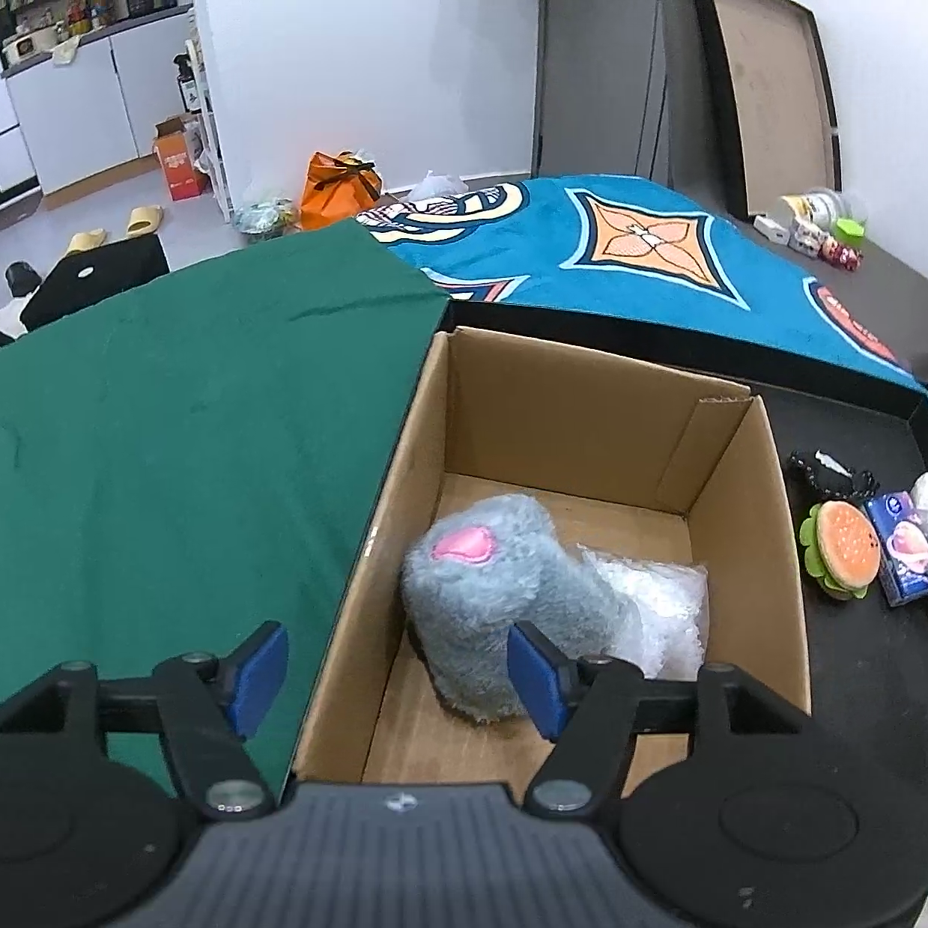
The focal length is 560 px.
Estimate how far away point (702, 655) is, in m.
0.205
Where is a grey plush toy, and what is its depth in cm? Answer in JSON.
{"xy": [490, 566], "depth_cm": 17.7}
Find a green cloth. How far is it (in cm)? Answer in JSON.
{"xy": [153, 478], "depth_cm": 34.7}
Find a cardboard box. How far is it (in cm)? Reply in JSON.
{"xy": [178, 136], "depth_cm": 154.5}
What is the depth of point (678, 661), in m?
0.206
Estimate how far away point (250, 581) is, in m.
0.294
